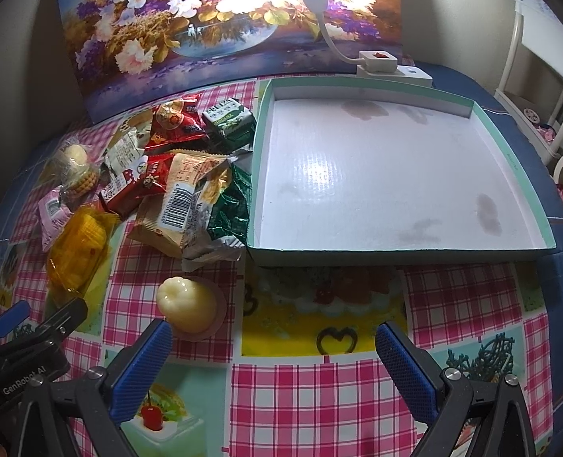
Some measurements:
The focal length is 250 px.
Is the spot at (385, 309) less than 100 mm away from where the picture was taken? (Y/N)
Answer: N
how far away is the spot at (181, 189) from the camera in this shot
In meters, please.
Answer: 0.183 m
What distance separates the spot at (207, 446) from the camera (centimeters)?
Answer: 10.6 cm
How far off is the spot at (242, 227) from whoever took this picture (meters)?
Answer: 0.146 m
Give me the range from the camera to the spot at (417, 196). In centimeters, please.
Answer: 19.1 cm
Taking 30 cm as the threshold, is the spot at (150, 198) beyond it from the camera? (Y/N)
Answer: N
